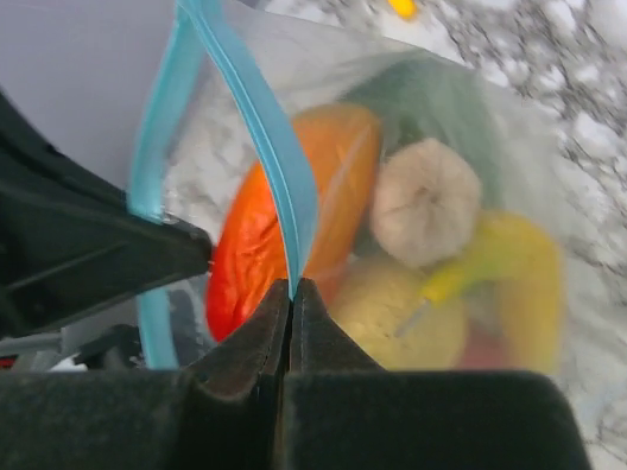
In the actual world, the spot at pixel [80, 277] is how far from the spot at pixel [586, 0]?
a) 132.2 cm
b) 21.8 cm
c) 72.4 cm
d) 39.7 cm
d
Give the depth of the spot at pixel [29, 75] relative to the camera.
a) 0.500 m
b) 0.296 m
a
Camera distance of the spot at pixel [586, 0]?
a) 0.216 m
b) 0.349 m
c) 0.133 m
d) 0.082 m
b
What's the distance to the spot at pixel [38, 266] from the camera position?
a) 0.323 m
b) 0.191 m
b
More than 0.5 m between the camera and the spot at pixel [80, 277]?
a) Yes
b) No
b
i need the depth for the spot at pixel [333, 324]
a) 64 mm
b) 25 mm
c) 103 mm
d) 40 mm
c
